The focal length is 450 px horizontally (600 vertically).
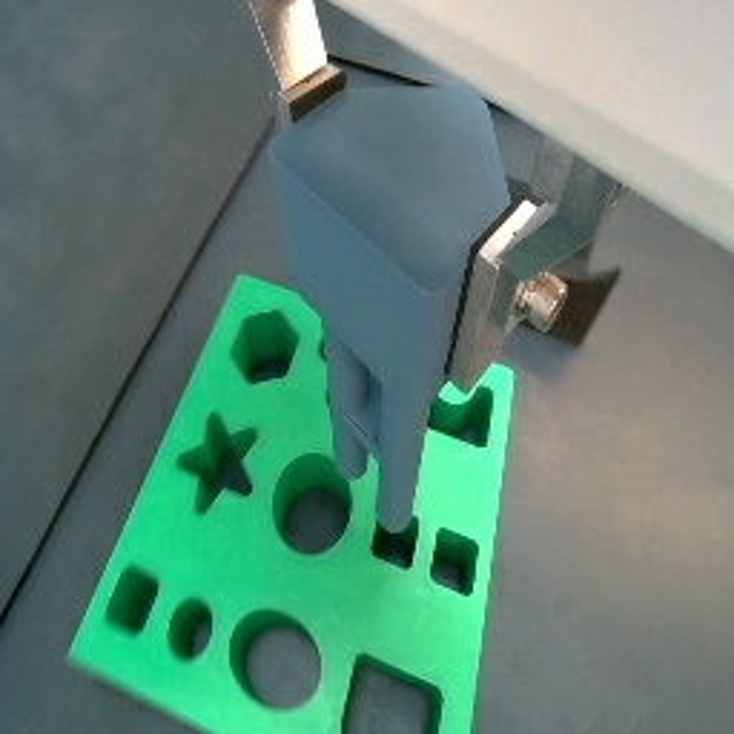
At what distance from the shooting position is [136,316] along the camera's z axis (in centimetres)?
39.1

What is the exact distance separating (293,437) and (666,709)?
0.283 metres

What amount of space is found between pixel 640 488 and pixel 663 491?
0.059 feet

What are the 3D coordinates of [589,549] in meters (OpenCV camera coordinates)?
(0.174, 0.101, 0.335)

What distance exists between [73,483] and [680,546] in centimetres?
47.2

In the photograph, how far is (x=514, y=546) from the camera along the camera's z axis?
1.102 feet

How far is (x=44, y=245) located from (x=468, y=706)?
1.219 feet

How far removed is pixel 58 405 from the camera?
34.1 centimetres

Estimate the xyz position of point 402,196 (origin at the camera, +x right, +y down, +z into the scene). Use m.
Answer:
(0.013, -0.038, 0.131)

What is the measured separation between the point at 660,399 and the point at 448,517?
0.230m

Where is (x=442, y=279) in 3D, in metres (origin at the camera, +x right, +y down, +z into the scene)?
(0.023, -0.019, 0.123)

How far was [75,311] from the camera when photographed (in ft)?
1.146

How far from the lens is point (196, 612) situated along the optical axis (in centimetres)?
28.9

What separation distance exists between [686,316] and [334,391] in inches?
15.49

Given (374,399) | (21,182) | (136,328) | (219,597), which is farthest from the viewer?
(136,328)

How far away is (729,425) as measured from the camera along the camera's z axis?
14.83 inches

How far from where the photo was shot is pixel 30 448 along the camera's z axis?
1.065 ft

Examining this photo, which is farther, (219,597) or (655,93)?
(219,597)

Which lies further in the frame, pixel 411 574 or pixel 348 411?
pixel 411 574

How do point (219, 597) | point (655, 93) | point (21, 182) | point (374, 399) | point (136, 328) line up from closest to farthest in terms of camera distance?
point (655, 93)
point (374, 399)
point (219, 597)
point (21, 182)
point (136, 328)

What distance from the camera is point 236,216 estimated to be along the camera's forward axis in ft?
1.535

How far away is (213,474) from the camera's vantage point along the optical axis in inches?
13.61

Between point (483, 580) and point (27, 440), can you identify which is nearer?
point (483, 580)
